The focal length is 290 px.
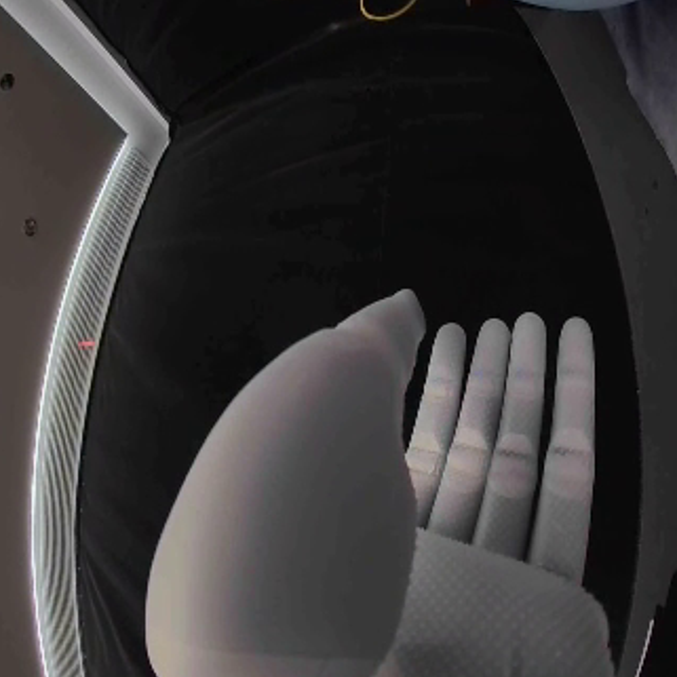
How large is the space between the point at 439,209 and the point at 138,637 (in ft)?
4.298

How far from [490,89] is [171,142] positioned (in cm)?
143.3

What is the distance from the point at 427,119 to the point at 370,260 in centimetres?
39.5

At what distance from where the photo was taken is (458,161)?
622mm

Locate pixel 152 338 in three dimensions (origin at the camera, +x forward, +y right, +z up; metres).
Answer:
(0.853, -0.617, 0.017)

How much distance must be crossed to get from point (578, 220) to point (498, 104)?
0.357m

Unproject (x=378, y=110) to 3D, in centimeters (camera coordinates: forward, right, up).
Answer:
(76.5, 10.8, 54.6)

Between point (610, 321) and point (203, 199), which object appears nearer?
point (610, 321)

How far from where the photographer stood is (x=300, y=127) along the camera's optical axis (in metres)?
0.866

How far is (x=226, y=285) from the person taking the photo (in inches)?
30.30

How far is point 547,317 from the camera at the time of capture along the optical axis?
459mm

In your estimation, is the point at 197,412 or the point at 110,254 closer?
the point at 197,412

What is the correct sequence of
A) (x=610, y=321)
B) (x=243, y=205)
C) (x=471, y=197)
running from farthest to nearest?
(x=243, y=205) > (x=471, y=197) > (x=610, y=321)

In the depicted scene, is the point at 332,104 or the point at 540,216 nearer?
the point at 540,216

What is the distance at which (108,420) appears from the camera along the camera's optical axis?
854mm

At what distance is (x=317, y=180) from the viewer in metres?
0.758

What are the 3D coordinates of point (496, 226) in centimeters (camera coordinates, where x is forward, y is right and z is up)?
(54.4, 33.0, 20.0)

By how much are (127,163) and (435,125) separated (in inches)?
52.86

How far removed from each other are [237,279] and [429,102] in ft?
2.205

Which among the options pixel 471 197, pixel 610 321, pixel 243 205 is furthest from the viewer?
pixel 243 205

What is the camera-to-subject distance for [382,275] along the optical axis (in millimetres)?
601

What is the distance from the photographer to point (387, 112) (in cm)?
75.1

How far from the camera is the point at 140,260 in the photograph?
3.383 ft
